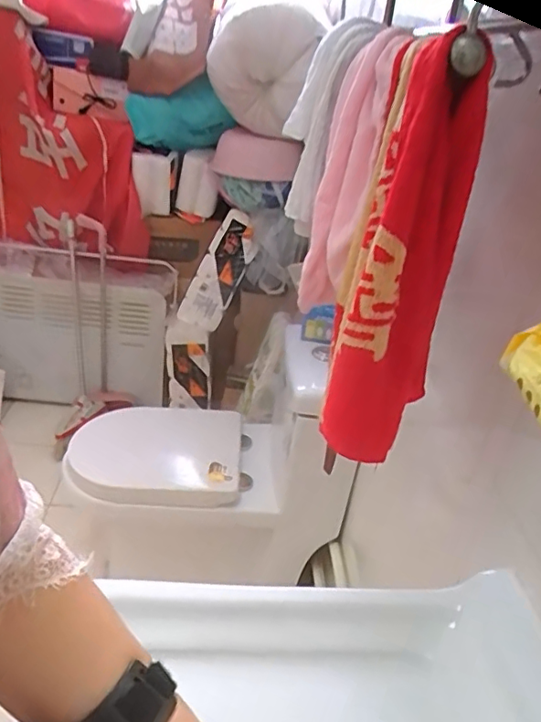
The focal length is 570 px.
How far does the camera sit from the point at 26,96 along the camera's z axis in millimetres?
1924

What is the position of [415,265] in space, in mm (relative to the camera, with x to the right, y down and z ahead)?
(154, -102, 606)

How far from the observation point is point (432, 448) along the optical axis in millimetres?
1269

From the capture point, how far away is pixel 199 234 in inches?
82.28

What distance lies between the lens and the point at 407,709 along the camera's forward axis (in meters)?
0.502

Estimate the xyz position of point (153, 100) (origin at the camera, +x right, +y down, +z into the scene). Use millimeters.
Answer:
(-433, -969, 2112)

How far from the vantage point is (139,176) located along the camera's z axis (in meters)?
2.118

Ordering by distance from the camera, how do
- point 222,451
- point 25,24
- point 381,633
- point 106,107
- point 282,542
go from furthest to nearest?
point 106,107
point 25,24
point 222,451
point 282,542
point 381,633

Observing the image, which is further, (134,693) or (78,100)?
(78,100)

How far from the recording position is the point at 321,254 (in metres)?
0.680

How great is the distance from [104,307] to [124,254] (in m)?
0.208

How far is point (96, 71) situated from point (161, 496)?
61.39 inches

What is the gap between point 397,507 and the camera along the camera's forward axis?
132.4 cm

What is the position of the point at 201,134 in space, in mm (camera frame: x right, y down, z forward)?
(-245, -804, 2020)

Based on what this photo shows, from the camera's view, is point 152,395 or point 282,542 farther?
point 152,395

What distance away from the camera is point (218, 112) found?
196.4 centimetres

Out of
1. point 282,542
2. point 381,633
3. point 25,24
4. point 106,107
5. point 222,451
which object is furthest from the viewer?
point 106,107

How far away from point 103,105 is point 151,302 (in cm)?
72.4

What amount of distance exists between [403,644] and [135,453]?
122.8cm

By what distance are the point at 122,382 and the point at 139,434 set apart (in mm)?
493

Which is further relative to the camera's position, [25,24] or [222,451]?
[25,24]

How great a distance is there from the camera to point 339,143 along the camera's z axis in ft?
2.097

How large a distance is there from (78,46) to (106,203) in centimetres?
54.8
